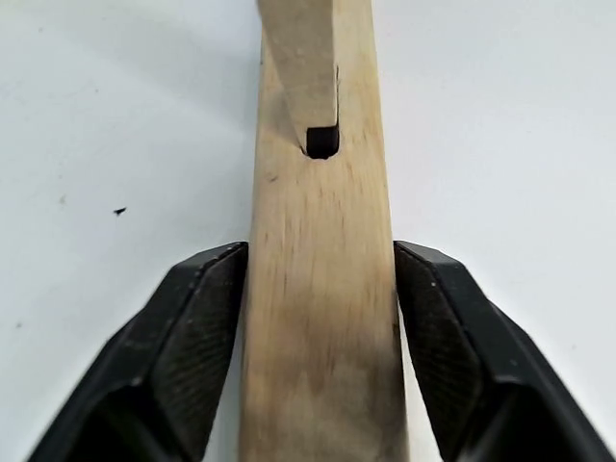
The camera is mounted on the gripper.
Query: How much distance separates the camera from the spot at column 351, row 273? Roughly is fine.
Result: 8 cm
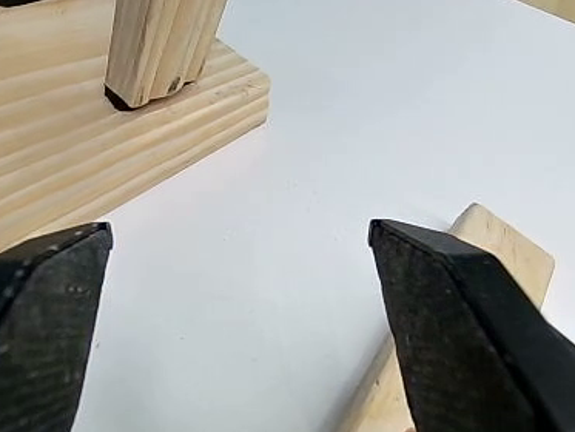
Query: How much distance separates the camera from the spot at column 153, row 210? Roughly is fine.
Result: 19 cm
